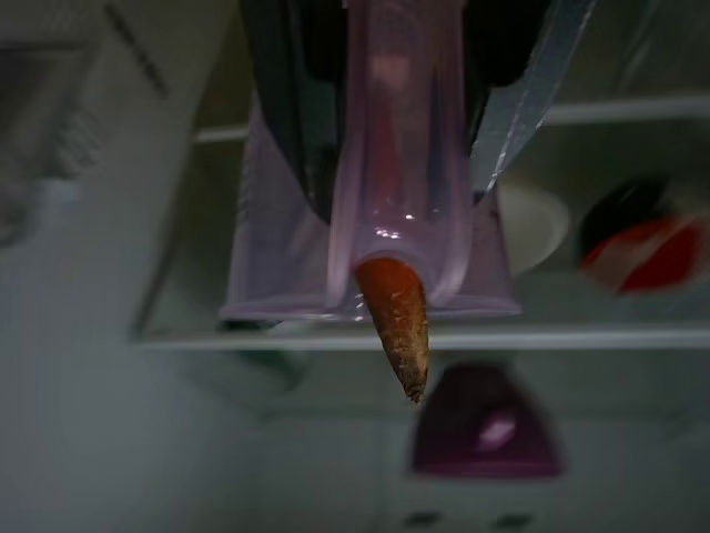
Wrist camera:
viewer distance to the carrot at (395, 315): 7.0 centimeters
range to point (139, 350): 28.9 centimeters
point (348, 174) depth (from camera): 7.1 centimeters
